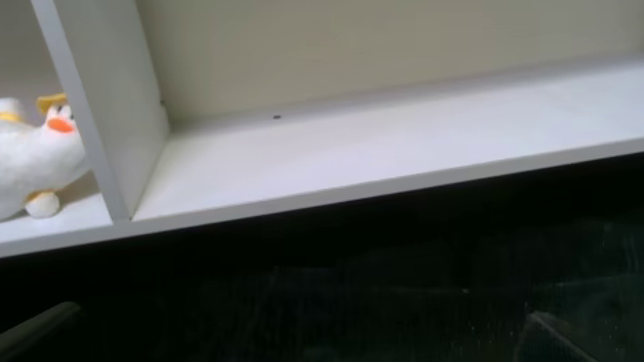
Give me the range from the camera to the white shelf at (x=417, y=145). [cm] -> 34.9 centimeters.
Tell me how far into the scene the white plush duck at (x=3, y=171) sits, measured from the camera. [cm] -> 28.9 centimeters.
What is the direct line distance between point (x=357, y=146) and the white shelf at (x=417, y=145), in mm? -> 46 millimeters.
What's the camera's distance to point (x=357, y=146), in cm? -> 36.0 centimeters.
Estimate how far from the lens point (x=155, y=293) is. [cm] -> 35.0 centimeters.
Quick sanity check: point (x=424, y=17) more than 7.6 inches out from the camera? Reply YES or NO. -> YES.
